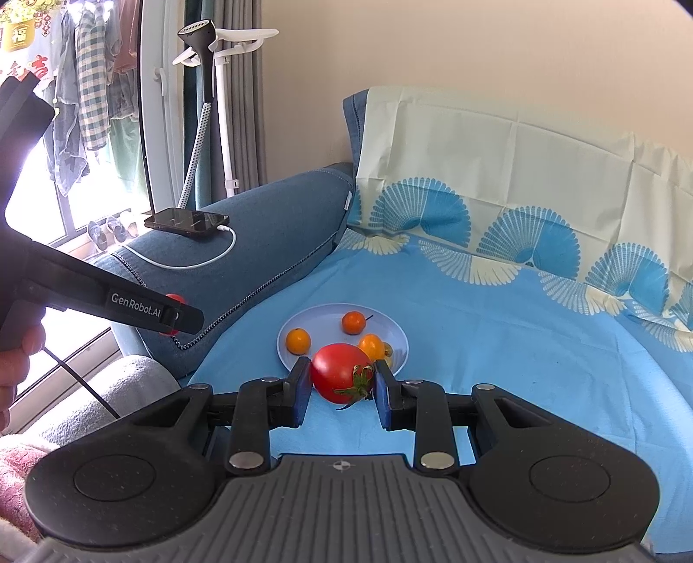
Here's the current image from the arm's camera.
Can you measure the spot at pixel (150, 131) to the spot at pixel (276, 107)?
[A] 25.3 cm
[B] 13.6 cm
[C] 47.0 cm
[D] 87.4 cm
[C] 47.0 cm

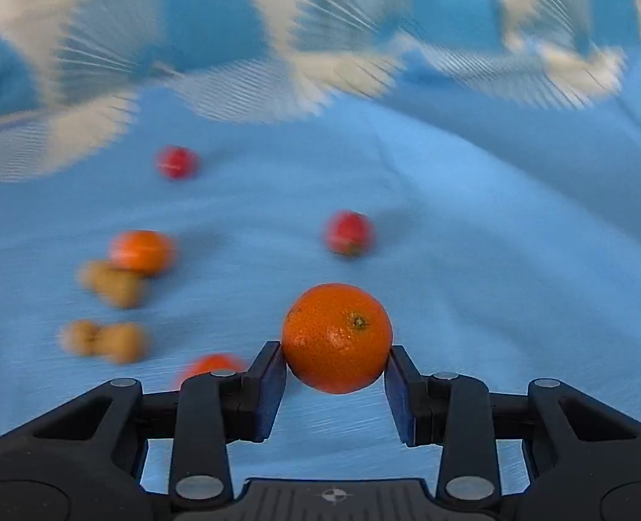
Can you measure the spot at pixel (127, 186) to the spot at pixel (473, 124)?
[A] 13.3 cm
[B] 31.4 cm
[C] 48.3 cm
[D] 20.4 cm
[B] 31.4 cm

